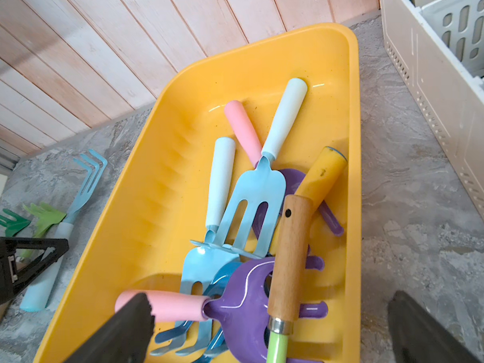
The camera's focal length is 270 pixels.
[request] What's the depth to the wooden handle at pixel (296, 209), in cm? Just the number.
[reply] 20.5
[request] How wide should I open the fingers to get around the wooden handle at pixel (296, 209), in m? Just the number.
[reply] 0.023
